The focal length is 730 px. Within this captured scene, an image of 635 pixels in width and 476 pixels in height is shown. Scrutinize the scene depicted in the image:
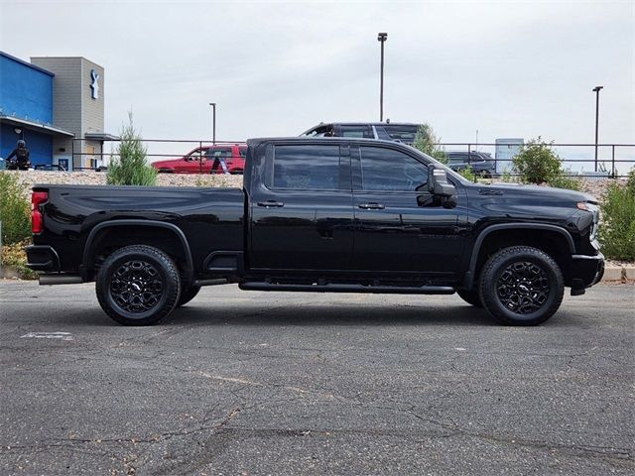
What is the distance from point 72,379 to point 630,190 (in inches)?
572

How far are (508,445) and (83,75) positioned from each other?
42849mm

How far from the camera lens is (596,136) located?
49375 millimetres

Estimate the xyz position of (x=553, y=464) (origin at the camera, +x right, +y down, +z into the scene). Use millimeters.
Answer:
(1169, 1125, 3627)

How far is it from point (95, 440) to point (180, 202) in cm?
370

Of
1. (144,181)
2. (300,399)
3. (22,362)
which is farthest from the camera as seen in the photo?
(144,181)

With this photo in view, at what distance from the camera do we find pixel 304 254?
7305 mm

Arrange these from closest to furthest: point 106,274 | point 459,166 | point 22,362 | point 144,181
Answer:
1. point 22,362
2. point 106,274
3. point 144,181
4. point 459,166

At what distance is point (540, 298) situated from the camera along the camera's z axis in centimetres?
731

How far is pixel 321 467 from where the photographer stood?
3.55 m

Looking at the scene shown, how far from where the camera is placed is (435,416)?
14.3 ft

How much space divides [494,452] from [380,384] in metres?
1.35

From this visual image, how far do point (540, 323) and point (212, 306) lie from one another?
3751 millimetres

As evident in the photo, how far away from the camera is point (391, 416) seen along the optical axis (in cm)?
434

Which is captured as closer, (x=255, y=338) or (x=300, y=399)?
(x=300, y=399)

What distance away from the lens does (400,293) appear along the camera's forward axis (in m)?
7.33

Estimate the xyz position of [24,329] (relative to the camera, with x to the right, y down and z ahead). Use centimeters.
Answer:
(-282, 88, 703)

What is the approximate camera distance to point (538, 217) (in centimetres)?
726

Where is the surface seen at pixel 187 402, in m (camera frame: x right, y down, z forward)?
(-0.82, 1.03, 4.57)

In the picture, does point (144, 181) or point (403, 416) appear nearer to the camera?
point (403, 416)

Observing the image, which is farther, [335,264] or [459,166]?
[459,166]

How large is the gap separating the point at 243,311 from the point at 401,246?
6.87ft

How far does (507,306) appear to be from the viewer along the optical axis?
287 inches
